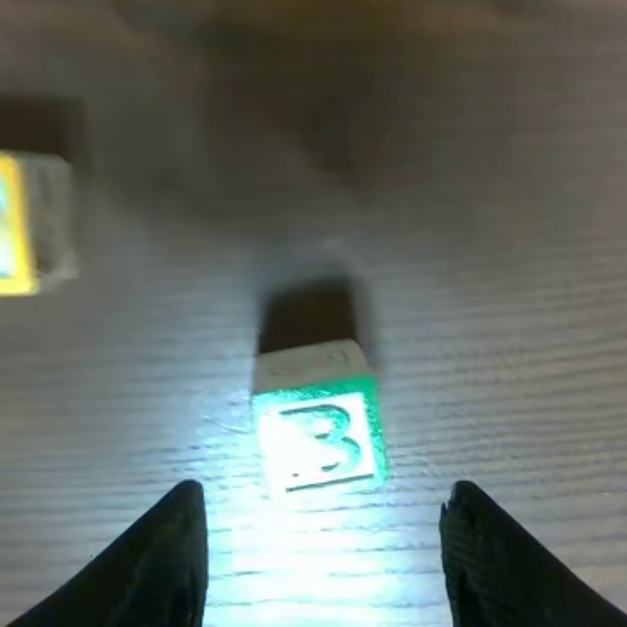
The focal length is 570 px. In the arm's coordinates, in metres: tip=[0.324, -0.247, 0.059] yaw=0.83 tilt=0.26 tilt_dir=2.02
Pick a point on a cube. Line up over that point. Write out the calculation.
Cube: pixel (317, 411)
Spot straight below the gripper: (301, 429)
Offset right in the image ≈ 0.004 m
Offset up in the image ≈ 0.004 m
Image right, in the arm's axes = (cos(yaw), sin(yaw)) = (cos(0.83), sin(0.83)) = (0.675, 0.738)
Image up, in the arm's axes = (-sin(yaw), cos(yaw)) = (-0.738, 0.675)
Move = offset right * image right + offset up * image up = 0.004 * (0.675, 0.738) + 0.004 * (-0.738, 0.675) = (0.000, 0.006) m
Goal = tip + move = (0.324, -0.247) + (0.000, 0.006) = (0.324, -0.241) m
Distance to move = sqrt(0.000^2 + 0.006^2) = 0.006 m
Lined up before the move (within 0.02 m)? 0.006 < 0.02, so yes
